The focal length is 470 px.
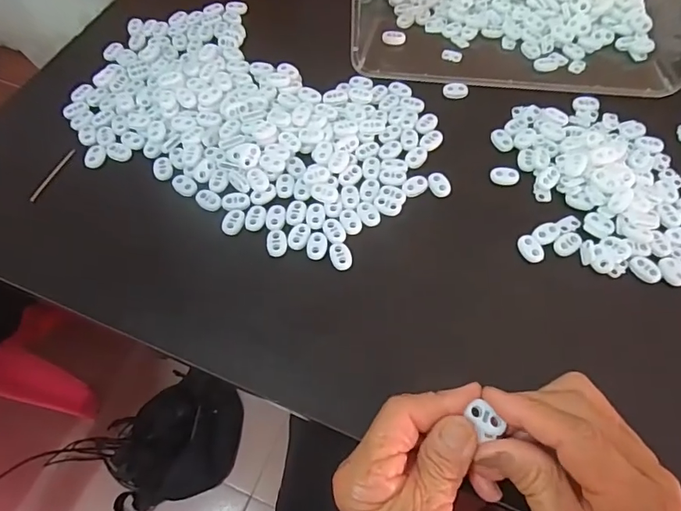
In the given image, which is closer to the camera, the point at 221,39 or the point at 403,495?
the point at 403,495

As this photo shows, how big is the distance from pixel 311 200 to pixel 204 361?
14.8cm

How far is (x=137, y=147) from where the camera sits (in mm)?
415

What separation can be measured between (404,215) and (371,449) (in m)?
0.198

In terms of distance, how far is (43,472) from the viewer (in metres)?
1.001

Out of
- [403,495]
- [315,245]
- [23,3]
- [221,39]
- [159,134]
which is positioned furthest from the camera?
[23,3]

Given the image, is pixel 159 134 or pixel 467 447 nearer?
pixel 467 447

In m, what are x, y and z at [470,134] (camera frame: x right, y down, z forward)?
(0.114, -0.107, 0.417)

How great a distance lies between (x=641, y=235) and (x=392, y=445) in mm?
261

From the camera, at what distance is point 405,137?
1.356ft

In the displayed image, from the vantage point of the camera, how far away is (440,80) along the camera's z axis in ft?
1.464

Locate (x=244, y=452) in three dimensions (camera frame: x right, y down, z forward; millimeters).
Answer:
(-204, 417, 1002)

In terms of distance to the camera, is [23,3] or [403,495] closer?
[403,495]

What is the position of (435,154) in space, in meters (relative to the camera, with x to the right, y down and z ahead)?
(0.082, -0.087, 0.408)

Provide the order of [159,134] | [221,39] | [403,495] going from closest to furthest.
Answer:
[403,495] → [159,134] → [221,39]

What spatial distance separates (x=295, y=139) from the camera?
1.327 ft

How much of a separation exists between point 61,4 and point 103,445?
79.3 centimetres

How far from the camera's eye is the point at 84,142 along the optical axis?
41.6cm

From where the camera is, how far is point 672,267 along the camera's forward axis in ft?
1.135

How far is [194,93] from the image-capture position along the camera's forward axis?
0.423 metres

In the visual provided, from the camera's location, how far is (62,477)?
102.4 cm

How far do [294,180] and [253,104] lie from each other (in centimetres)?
8.9

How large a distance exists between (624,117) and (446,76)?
162 millimetres
